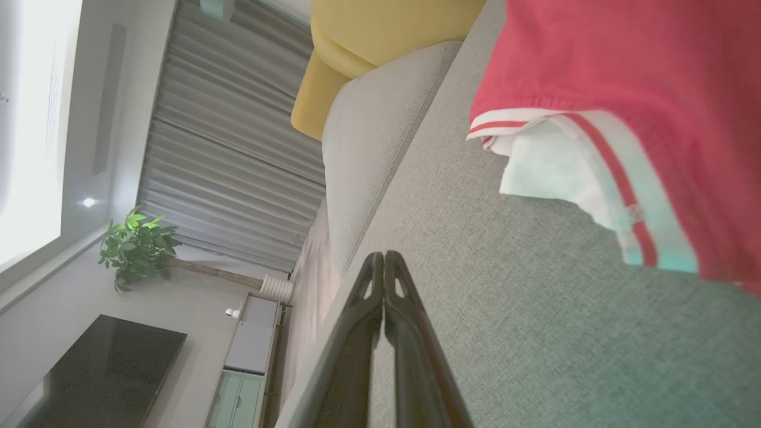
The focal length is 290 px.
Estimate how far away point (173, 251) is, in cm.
306.9
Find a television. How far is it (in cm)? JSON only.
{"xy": [96, 391], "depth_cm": 187.6}
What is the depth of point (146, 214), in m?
3.35
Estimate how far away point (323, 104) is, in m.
2.55
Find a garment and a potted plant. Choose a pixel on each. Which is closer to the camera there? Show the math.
Garment: pixel (630, 72), depth ≈ 10.0 cm
Potted plant: pixel (138, 242), depth ≈ 282.1 cm
Depths: 10.0 < 282.1
Closer to the camera: garment
